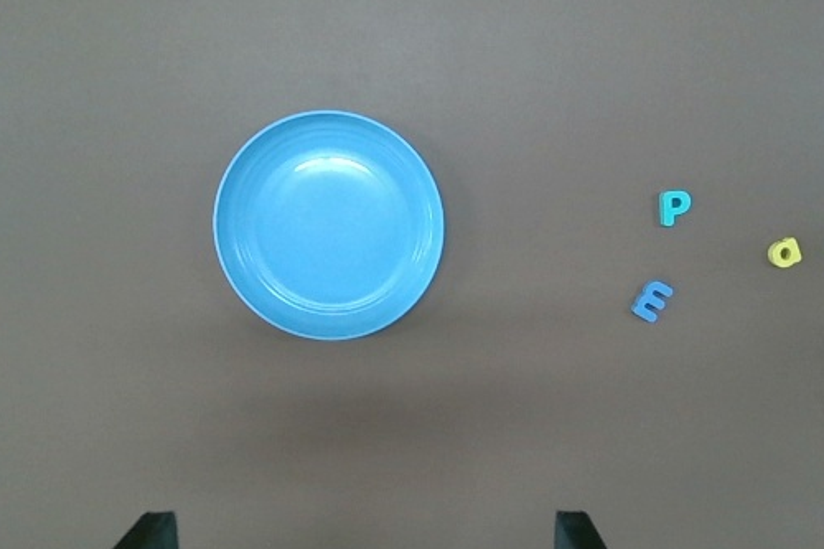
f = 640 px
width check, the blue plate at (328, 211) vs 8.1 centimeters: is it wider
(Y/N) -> Y
